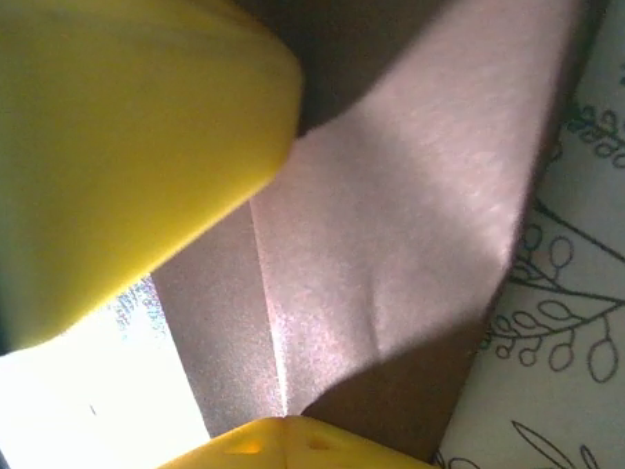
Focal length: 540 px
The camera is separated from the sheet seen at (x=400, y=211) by 6.8 cm.
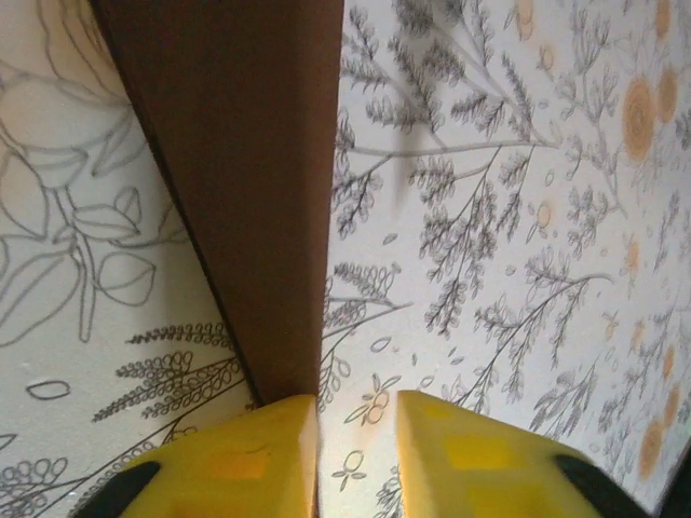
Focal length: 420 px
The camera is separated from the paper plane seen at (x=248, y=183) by 8.0 cm.
